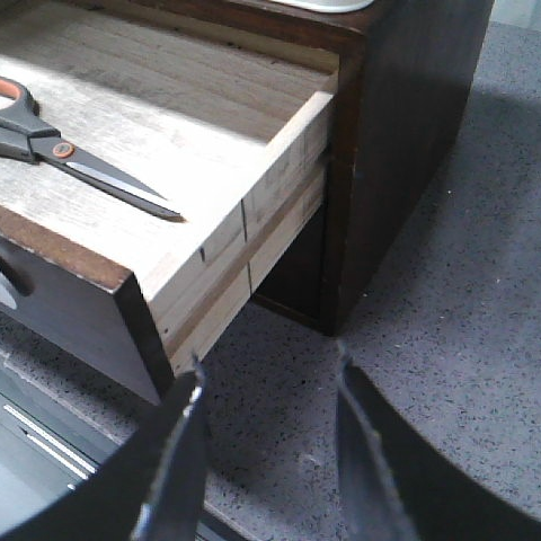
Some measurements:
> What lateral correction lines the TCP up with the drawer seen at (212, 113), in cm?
left: 3.1 centimetres
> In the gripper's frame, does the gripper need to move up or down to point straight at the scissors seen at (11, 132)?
up
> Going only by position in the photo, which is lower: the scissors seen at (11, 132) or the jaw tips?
the jaw tips
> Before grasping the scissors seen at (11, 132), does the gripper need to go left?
yes
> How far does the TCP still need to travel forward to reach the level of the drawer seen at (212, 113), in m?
around 0.235 metres
